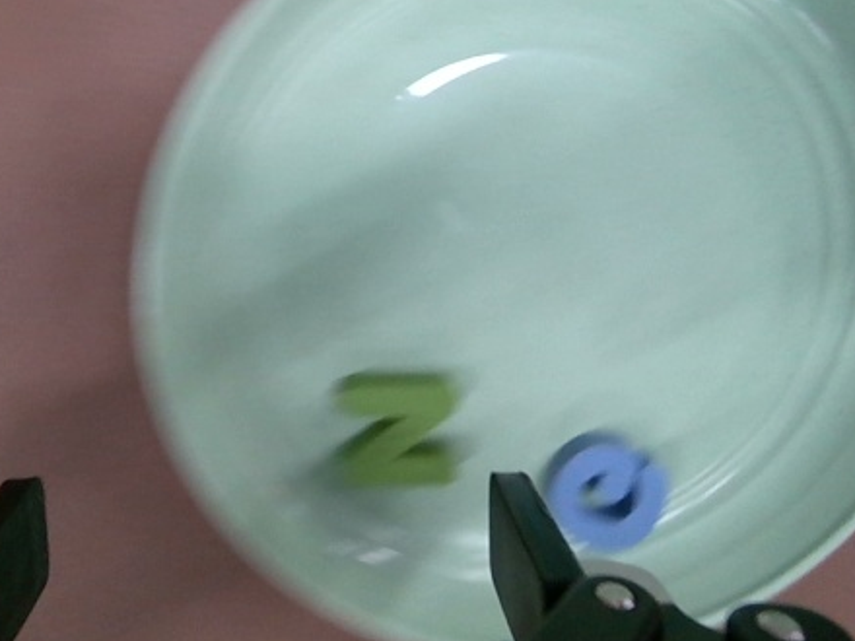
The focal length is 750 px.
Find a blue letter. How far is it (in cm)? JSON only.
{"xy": [607, 490], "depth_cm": 20.1}
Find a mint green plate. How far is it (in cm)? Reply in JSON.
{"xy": [333, 117], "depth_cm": 18.9}
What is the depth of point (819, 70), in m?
0.180
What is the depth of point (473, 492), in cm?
20.8
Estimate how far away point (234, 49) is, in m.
0.167
